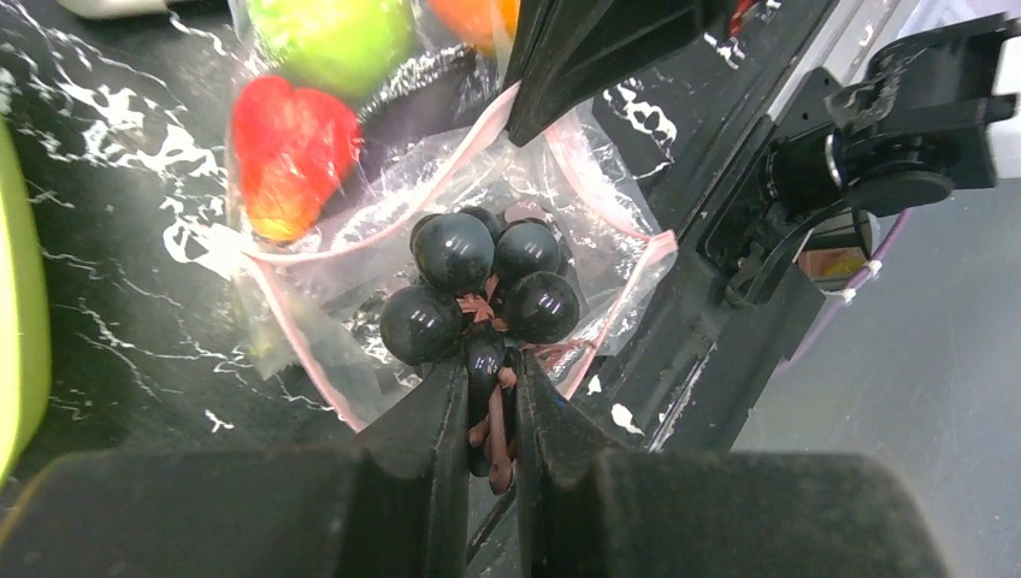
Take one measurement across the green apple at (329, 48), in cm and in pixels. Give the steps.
Real size ≈ 7.0 cm
Opposite edges: (264, 48), (412, 48)
Size in the image = 412 − 264 = 148 px
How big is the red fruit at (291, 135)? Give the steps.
Real size ≈ 6.6 cm
Opposite edges: (245, 206), (321, 92)
Size in the image = √((321 − 245)² + (206 − 92)²) = 137 px
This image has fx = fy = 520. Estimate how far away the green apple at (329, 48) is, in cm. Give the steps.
Depth = focal length × real size ÷ size in the image = 520 × 7.0 ÷ 148 = 24.6 cm
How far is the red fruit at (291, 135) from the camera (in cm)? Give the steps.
Depth = focal length × real size ÷ size in the image = 520 × 6.6 ÷ 137 = 25.1 cm
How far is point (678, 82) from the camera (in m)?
0.385
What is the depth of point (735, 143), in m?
0.399
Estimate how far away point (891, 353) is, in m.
0.430
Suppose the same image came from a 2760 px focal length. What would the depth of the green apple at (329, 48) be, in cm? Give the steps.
Depth = focal length × real size ÷ size in the image = 2760 × 7.0 ÷ 148 = 130.5 cm
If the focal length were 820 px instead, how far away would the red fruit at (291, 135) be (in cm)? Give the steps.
Depth = focal length × real size ÷ size in the image = 820 × 6.6 ÷ 137 = 39.5 cm
